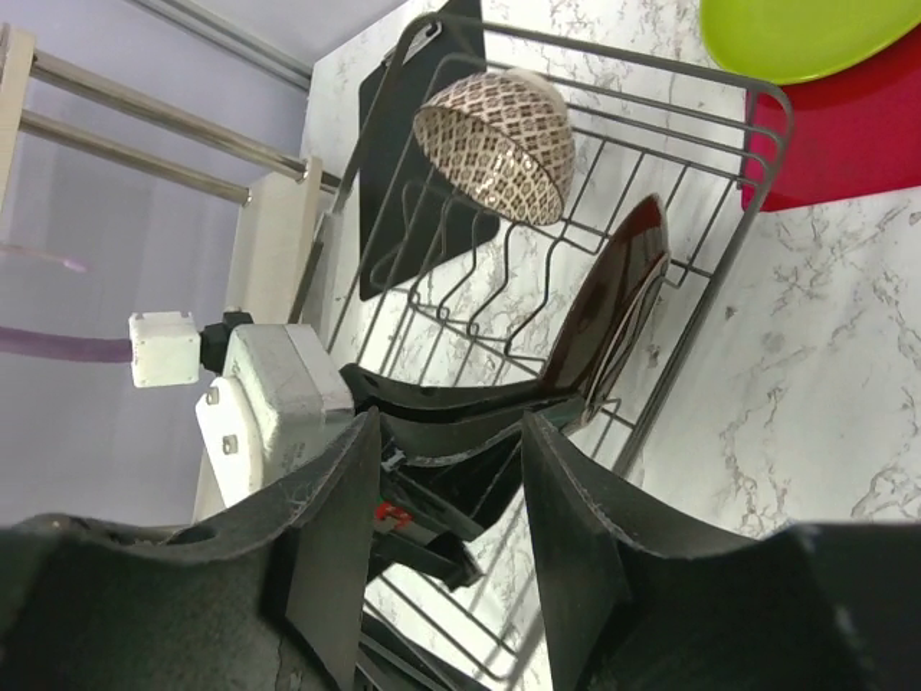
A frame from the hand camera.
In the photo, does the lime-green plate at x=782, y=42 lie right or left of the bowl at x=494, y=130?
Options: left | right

right

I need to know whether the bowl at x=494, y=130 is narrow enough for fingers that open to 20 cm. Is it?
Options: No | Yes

Yes

